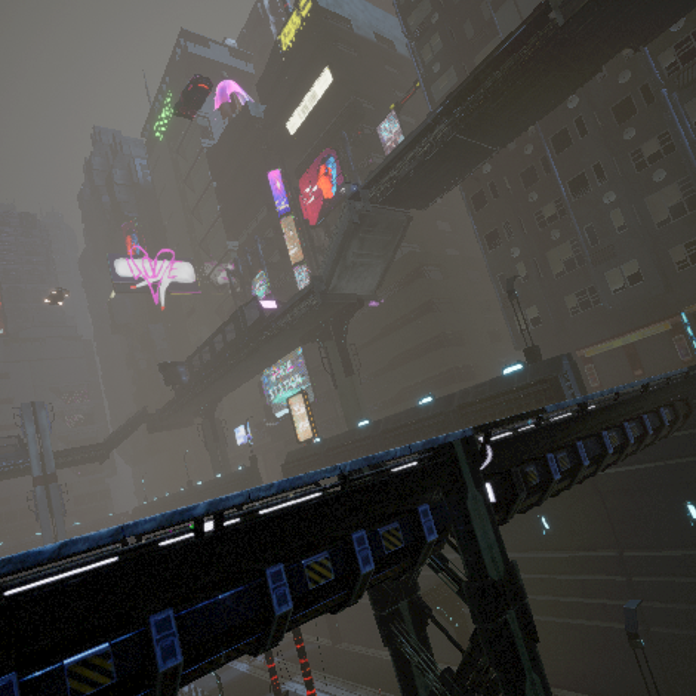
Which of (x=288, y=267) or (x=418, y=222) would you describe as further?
(x=288, y=267)

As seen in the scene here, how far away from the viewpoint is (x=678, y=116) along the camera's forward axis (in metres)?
24.9

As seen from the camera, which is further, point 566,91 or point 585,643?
point 566,91

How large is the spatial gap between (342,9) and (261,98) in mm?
12101

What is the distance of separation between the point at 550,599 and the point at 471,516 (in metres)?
16.5

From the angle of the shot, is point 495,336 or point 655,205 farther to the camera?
point 495,336

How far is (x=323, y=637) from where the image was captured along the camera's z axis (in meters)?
34.0

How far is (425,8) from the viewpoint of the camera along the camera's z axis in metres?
36.4

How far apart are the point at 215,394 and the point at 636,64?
4483 centimetres

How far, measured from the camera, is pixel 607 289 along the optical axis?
27546 millimetres

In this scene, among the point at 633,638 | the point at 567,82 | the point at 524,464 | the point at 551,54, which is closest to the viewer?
the point at 524,464

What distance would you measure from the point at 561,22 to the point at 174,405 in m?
50.2

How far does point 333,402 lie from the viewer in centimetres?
4939

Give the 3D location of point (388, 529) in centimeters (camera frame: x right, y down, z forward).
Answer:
(59, 267, 674)

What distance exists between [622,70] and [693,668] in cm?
2942

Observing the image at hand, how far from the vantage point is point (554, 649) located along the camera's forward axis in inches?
807

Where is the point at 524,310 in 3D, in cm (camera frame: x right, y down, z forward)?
(1146, -231, 3142)

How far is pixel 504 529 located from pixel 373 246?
19.4 metres

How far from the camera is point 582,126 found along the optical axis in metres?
28.5

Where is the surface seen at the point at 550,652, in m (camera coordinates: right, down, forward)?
(9.12, 13.81, 20.65)

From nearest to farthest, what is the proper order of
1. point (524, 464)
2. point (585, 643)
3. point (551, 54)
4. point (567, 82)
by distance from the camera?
point (524, 464), point (585, 643), point (551, 54), point (567, 82)

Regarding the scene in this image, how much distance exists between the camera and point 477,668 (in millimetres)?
8441

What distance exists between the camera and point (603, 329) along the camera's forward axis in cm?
2921
